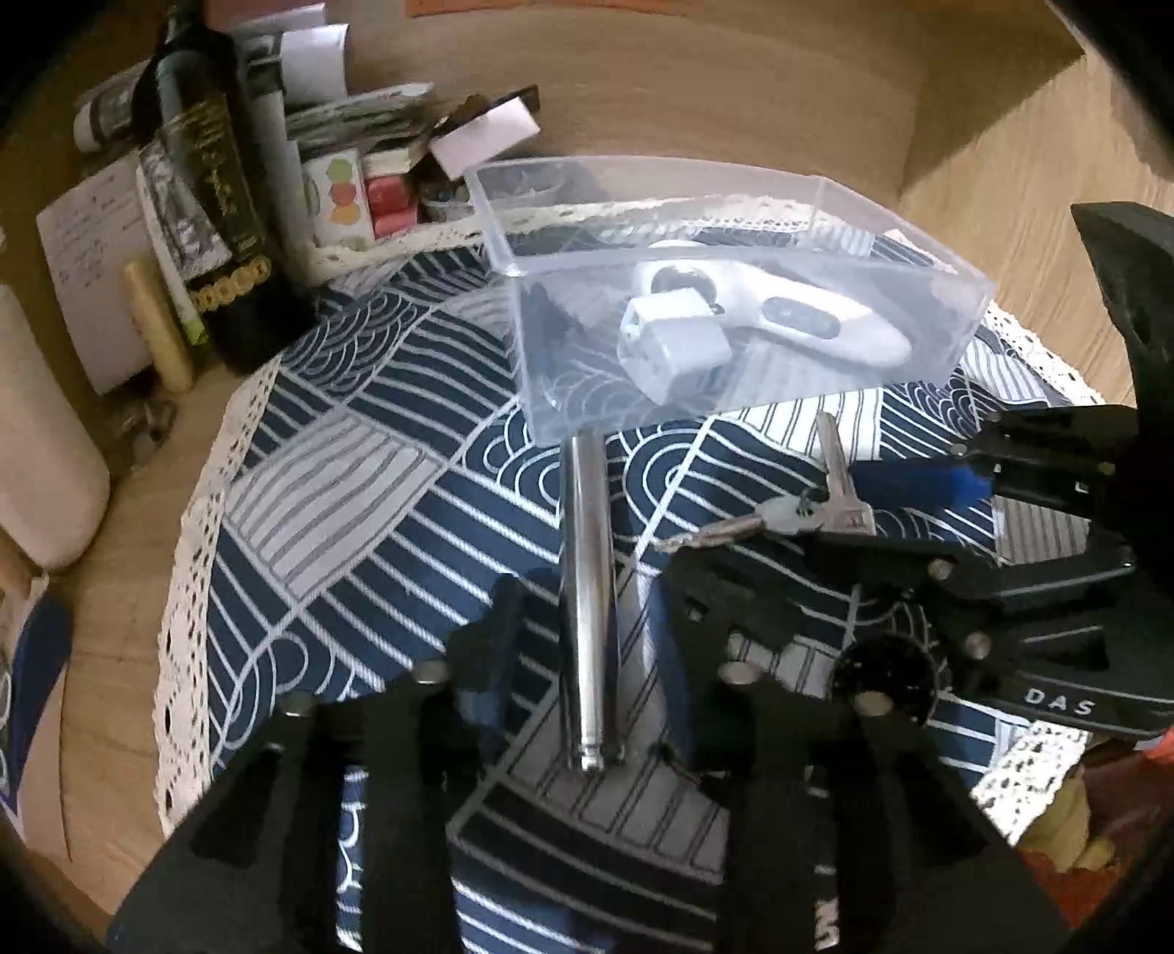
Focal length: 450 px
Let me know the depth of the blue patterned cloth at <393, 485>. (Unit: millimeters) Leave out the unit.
149
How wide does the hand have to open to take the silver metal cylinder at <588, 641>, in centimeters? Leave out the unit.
1.5
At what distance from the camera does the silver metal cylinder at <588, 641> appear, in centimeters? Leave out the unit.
10.9
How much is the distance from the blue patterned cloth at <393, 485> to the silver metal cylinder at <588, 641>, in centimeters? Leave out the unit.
8.8
